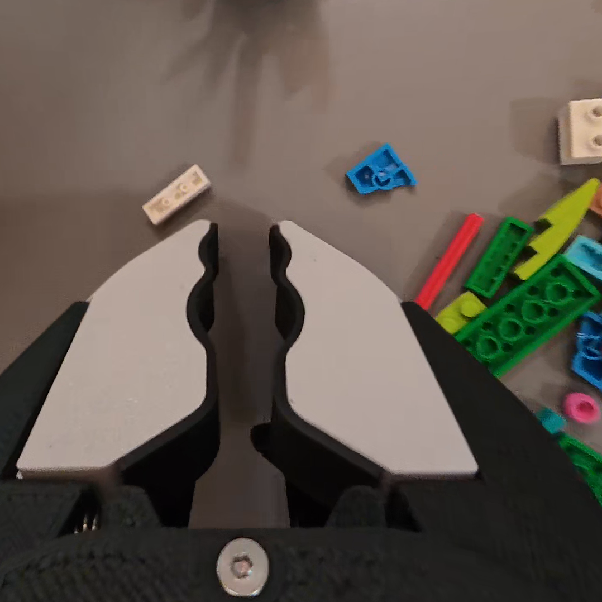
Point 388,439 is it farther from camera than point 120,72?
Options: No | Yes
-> No
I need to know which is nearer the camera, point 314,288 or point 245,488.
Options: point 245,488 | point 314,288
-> point 314,288
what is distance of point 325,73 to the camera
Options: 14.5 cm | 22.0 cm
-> 14.5 cm
